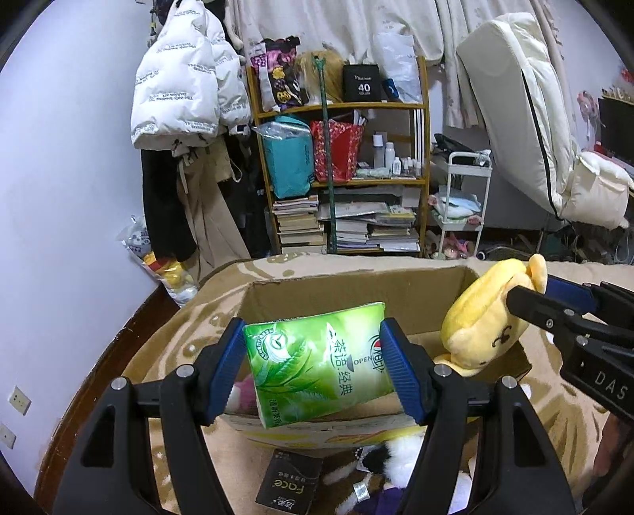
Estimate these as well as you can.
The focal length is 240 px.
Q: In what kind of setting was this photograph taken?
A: It was taken in a cluttered room inside a home, with shelves, curtains and hanging clothes.
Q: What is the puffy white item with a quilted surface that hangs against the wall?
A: A padded jacket
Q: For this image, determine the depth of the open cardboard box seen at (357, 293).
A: Maybe 255 mm.
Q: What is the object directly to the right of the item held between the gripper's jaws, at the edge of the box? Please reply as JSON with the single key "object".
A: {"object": "yellow plush toy"}
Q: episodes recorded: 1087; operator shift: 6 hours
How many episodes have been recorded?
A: 1087 episodes
